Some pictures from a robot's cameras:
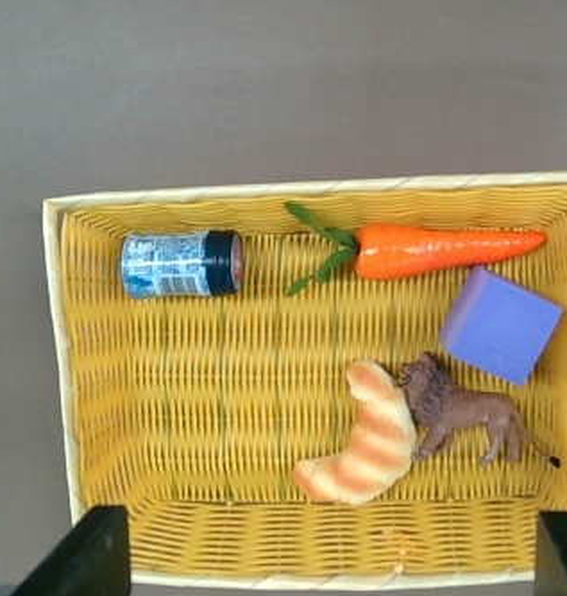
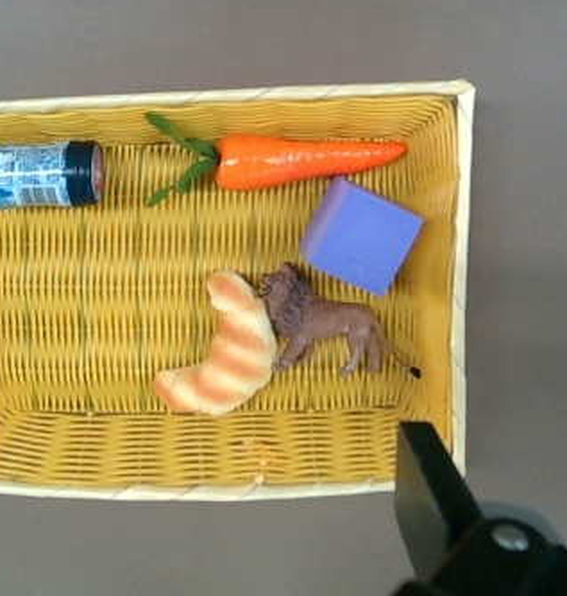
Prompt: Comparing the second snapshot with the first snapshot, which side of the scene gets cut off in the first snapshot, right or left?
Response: Right

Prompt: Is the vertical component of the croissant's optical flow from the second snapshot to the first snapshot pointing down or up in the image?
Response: Down

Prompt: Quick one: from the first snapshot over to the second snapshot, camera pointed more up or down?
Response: Down

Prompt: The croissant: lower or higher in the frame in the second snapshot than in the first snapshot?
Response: Higher

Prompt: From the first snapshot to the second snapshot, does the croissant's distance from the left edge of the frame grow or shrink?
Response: Shrink

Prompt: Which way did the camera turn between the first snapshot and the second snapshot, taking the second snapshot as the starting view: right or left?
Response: Left

